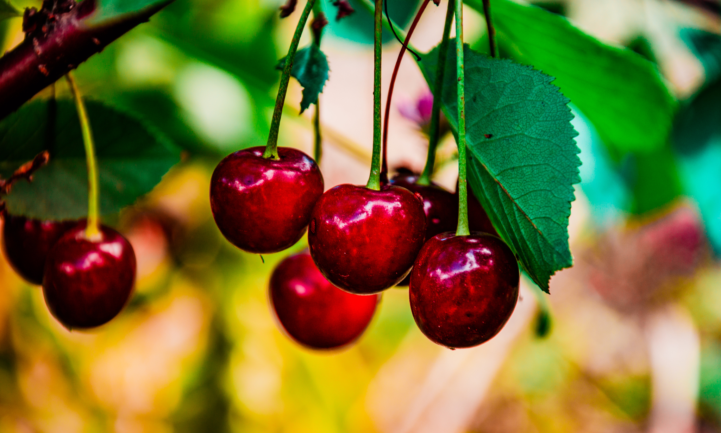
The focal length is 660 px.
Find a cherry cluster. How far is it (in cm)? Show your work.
Pixel: (363, 251)
Opposite edges: (209, 194), (515, 302)
Size in pixels = √((515 - 209)² + (302 - 194)²) = 324 px
Actual size ≈ 6.1 cm
Distance from the camera = focal length × actual size / size in pixels = 660 × 6.1 / 324 = 12.4 cm
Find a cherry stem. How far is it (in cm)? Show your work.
Pixel: (91, 163)
Opposite edges: (69, 72), (96, 239)
Size in pixels = √((96 - 69)² + (239 - 72)²) = 169 px
Actual size ≈ 4.0 cm
Distance from the camera = focal length × actual size / size in pixels = 660 × 4.0 / 169 = 15.6 cm
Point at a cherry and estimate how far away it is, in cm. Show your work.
Pixel: (365, 236)
Opposite edges: (312, 256), (425, 214)
Size in pixels = √((425 - 312)² + (256 - 214)²) = 121 px
Actual size ≈ 2.2 cm
Distance from the camera = focal length × actual size / size in pixels = 660 × 2.2 / 121 = 12.0 cm
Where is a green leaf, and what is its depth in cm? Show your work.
Pixel: (516, 154)
Opposite edges: (466, 46), (557, 269)
Size in pixels = √((557 - 466)² + (269 - 46)²) = 241 px
Actual size ≈ 4.3 cm
Distance from the camera = focal length × actual size / size in pixels = 660 × 4.3 / 241 = 11.8 cm
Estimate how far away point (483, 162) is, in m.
0.122
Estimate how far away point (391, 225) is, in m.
0.120
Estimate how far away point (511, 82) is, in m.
0.123
